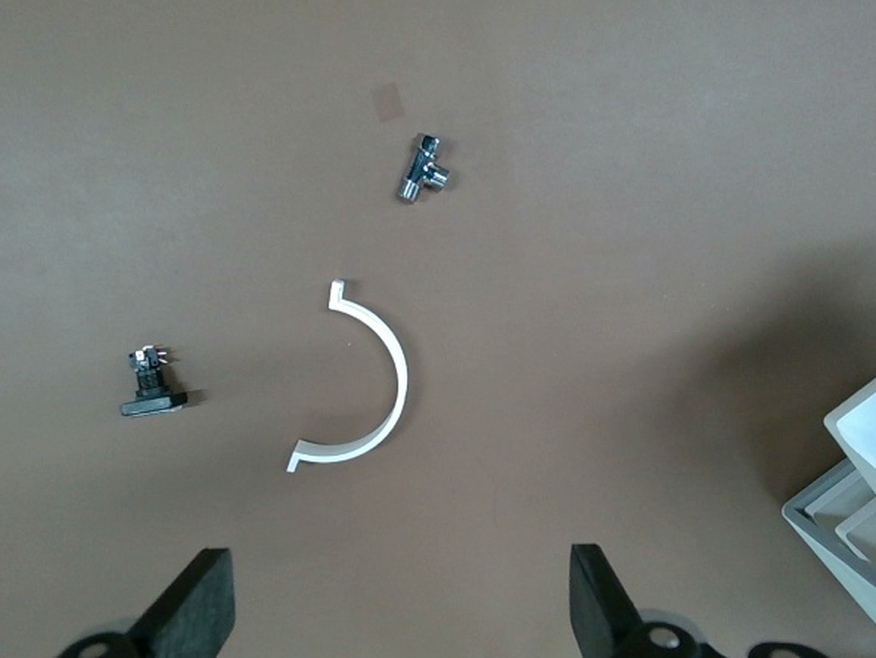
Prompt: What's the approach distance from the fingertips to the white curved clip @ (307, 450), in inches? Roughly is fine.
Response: Roughly 15 inches ahead of the tips.

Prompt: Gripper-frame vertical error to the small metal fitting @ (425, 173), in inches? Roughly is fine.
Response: You'd move 7 inches up.

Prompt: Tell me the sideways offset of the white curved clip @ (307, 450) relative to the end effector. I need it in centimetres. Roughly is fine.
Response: Something like 12 centimetres to the left.

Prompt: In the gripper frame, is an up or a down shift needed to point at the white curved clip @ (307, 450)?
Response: You'd move down.

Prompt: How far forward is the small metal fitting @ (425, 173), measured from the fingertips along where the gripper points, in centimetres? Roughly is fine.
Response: 37 centimetres in the pointing direction.

